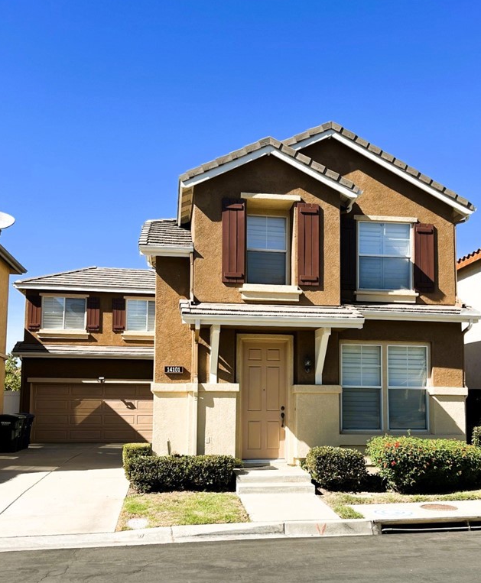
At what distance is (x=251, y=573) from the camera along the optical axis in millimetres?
7358

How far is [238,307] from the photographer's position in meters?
13.4

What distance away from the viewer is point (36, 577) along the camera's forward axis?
7404 mm

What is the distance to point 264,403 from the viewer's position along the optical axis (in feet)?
45.9

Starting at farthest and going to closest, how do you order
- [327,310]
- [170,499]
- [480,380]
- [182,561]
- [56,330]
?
1. [56,330]
2. [480,380]
3. [327,310]
4. [170,499]
5. [182,561]

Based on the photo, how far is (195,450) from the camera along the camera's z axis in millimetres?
13073

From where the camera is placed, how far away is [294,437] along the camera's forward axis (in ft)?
44.6

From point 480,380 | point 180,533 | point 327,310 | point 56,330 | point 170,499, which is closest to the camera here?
point 180,533

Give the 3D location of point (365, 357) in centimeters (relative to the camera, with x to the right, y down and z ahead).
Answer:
(281, 149, 1456)

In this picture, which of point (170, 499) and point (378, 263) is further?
point (378, 263)

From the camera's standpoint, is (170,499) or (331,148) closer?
(170,499)

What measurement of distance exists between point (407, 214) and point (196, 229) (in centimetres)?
508

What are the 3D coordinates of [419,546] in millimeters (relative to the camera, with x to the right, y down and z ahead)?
(2395, 3420, 8588)

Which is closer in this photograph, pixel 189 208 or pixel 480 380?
pixel 189 208

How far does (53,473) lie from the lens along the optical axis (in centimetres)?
1512

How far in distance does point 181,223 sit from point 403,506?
805 cm

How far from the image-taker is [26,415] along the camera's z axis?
21485 mm

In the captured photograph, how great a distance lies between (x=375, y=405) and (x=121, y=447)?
37.6ft

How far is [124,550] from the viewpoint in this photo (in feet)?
28.5

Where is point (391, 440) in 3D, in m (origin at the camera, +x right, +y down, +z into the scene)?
(2.92, 2.87, 12.47)

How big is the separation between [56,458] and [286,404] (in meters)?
7.93

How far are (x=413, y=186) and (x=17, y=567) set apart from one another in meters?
11.5

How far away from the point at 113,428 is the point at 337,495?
1464cm
